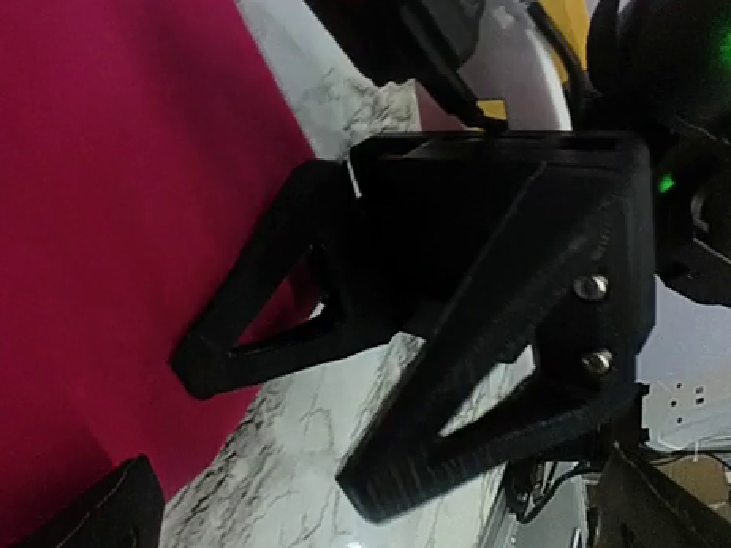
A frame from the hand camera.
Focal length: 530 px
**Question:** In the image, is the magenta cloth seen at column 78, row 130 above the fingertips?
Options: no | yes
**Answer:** yes

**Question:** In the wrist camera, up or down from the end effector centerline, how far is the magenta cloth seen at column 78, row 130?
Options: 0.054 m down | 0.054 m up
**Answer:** 0.054 m up

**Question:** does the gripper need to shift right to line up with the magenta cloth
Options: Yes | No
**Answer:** No

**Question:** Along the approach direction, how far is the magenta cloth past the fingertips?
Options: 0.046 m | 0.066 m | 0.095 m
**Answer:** 0.066 m

